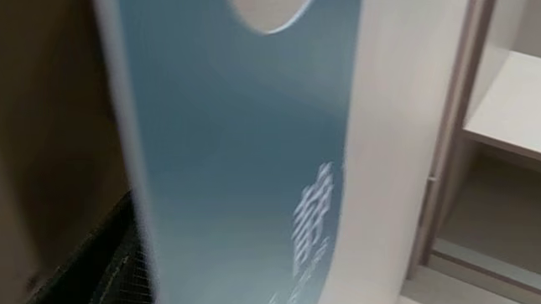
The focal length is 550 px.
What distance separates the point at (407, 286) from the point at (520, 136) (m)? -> 0.449
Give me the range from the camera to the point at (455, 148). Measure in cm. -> 111.8
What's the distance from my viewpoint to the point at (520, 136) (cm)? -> 108.6
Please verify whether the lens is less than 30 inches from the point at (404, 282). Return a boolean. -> False
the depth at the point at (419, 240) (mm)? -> 1215
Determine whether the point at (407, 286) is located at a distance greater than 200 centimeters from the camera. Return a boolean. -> False
